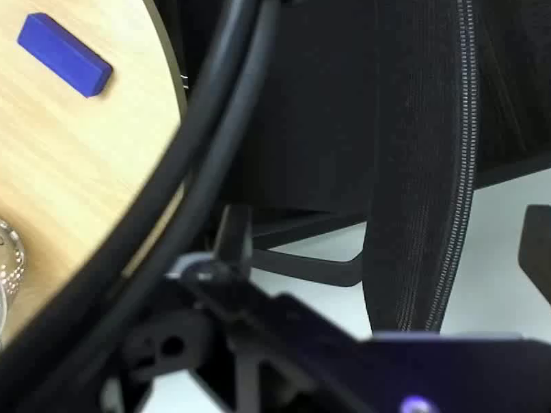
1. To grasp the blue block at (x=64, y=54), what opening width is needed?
Roughly 5.6 cm.
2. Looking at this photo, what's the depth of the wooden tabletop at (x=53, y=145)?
Roughly 75.3 cm.
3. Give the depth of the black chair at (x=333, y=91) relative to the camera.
Roughly 88.6 cm.
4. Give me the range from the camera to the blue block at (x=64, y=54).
Roughly 66.8 cm.
